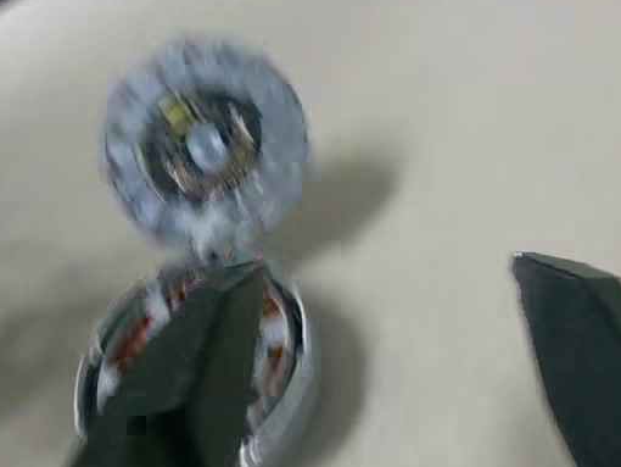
Question: How much distance separates the camera from point 370,238?
Answer: ~224 millimetres

Question: Checking: how far is point 367,249 from my camera right now?
Answer: ~222 millimetres

Question: Measure the straight-line distance from point 164,411 to point 370,238.
Answer: ~169 millimetres

Question: i need the depth for point 396,221
Answer: ~225 millimetres

Question: i need the depth for point 164,411
Answer: ~64 millimetres

